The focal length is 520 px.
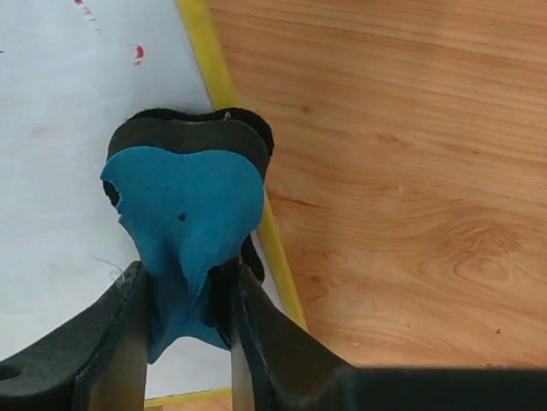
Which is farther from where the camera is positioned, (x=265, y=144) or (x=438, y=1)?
(x=438, y=1)

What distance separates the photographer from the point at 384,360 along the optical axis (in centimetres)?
26.3

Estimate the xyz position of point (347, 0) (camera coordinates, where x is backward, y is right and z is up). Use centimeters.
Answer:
(-28.3, 3.9, 10.9)

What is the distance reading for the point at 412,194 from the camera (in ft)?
0.89

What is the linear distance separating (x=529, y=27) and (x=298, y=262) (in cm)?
16.4

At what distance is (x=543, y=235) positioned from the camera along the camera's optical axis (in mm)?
263

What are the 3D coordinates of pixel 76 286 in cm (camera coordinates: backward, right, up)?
(-17.9, -7.0, -2.9)

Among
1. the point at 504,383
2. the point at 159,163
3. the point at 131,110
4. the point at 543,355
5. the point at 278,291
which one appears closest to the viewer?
the point at 504,383

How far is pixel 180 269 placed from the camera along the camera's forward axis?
5.00 inches

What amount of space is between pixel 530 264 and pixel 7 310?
23.4 cm

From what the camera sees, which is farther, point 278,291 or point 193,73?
point 278,291

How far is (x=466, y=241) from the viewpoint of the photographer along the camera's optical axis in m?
0.27

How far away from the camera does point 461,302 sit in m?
0.26

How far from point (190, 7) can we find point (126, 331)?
70 mm

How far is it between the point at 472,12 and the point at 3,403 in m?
0.29

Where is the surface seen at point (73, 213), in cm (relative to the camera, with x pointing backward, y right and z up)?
(-15.6, -6.2, -0.3)

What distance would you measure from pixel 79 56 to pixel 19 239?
0.237ft

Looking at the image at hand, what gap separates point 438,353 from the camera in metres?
0.26

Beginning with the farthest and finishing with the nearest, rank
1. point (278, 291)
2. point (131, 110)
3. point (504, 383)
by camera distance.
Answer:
point (278, 291) > point (131, 110) > point (504, 383)

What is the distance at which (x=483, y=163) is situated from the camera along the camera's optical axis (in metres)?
0.27

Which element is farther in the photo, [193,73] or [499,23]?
[499,23]

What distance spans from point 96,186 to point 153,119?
42mm

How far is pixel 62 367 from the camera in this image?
74mm
